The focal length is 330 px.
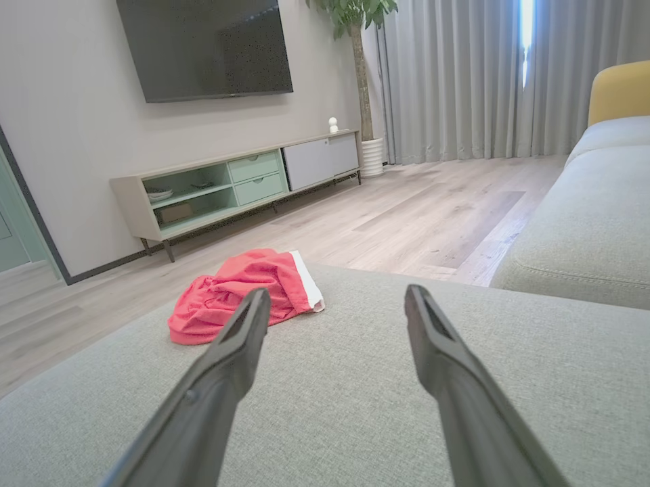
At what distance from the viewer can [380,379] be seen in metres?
0.270

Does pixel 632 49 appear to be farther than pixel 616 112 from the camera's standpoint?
Yes

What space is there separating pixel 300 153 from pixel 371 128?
118.6cm

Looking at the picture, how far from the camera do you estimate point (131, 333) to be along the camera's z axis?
45.7cm

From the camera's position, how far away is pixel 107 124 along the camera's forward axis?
6.405 feet

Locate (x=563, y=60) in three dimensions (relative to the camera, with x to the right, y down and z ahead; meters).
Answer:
(1.980, -1.524, 2.780)

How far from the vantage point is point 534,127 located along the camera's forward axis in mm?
3056

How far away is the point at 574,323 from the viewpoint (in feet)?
0.993

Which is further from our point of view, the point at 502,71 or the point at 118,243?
the point at 502,71

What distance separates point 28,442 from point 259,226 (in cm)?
209.7

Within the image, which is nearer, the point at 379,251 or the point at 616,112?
the point at 379,251

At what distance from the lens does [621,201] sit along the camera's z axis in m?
0.610

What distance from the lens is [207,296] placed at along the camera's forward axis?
1.384 feet

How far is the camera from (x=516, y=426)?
58 mm

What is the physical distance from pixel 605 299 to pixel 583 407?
1.042 feet

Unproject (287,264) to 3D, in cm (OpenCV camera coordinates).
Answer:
(-5.0, 2.8, 44.4)

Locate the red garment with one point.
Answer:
(237, 290)

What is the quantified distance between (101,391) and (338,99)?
3413 mm
